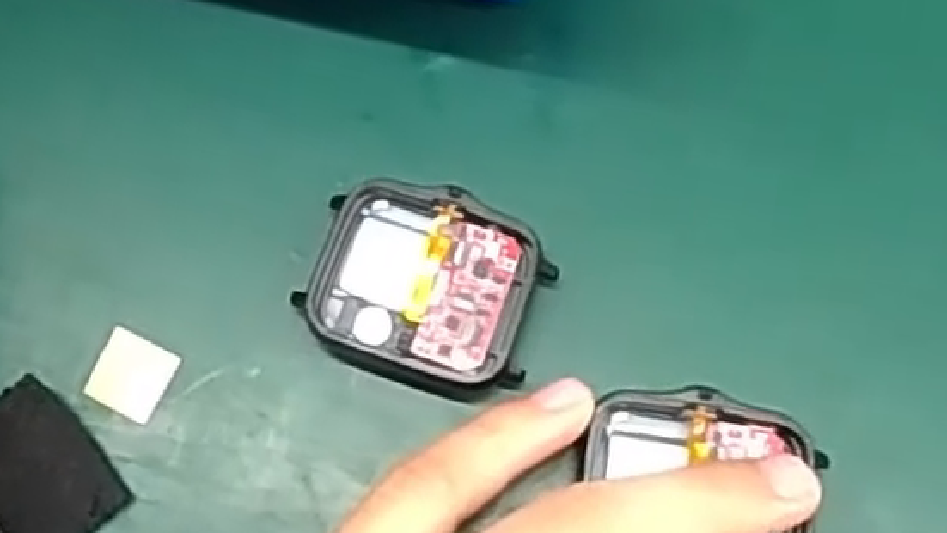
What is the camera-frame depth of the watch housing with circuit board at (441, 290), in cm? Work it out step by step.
Edges: (290, 294), (524, 375)
Actual size parallel to the image plane ≈ 5.1 cm
Apparent size = √((524 - 290)² + (375 - 294)²) = 248 px
Focal length ≈ 1150 px
Depth = focal length · actual size / apparent size = 1150 · 5.1 / 248 = 23.6 cm
